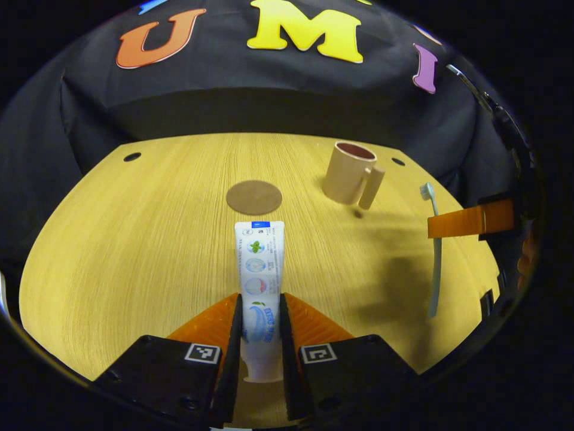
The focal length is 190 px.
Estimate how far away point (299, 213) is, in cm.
26.3
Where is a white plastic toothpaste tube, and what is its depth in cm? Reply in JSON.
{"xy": [259, 235], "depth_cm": 14.0}
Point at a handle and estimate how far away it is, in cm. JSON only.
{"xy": [376, 172], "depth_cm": 20.9}
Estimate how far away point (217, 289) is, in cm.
17.5
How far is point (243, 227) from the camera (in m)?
0.14
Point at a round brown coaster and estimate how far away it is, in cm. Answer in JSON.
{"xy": [254, 196], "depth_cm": 28.0}
